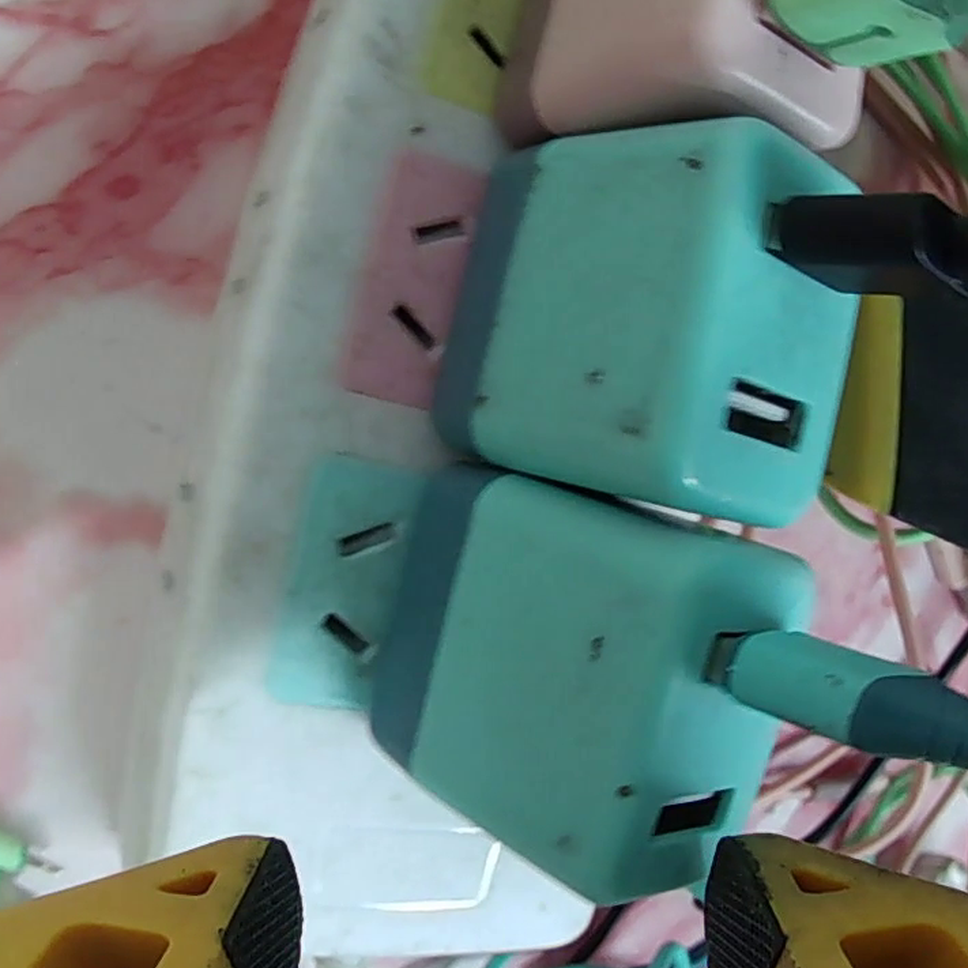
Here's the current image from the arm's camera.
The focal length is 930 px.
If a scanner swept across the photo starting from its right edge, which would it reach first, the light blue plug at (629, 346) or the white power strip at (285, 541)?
the light blue plug
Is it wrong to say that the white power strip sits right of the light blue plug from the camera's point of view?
yes
